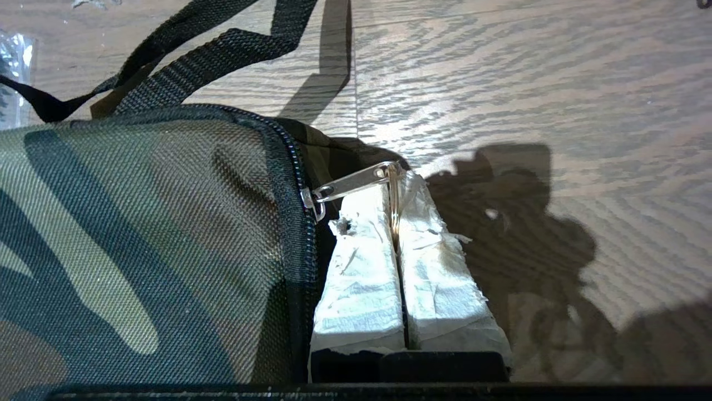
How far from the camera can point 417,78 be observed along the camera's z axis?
0.264 m

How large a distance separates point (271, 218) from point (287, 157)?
0.78 inches

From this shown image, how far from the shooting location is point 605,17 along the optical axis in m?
0.235

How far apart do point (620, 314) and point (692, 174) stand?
103 millimetres

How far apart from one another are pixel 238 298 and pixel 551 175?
225mm

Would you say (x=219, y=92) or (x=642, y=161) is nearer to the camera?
(x=642, y=161)

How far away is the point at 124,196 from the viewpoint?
12.2cm

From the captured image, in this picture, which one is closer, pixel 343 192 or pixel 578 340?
pixel 343 192

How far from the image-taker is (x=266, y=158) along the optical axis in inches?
4.35

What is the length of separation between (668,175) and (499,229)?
0.369ft

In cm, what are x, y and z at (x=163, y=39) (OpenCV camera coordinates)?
(-15.3, -12.9, 28.3)

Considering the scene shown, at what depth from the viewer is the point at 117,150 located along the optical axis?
12.3 cm

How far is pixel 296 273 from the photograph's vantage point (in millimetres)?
113

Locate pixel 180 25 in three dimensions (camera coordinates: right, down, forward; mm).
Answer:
(-139, -139, 282)

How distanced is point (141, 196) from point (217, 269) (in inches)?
1.39

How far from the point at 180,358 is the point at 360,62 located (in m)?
0.227

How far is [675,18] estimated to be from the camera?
22.6cm

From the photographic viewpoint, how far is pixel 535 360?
257mm

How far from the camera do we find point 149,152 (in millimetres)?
116

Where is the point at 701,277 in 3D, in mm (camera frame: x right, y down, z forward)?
(228, 50, 232)

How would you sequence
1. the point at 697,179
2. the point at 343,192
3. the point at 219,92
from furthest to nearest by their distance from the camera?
the point at 219,92, the point at 697,179, the point at 343,192

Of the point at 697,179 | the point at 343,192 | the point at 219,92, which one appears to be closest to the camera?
the point at 343,192
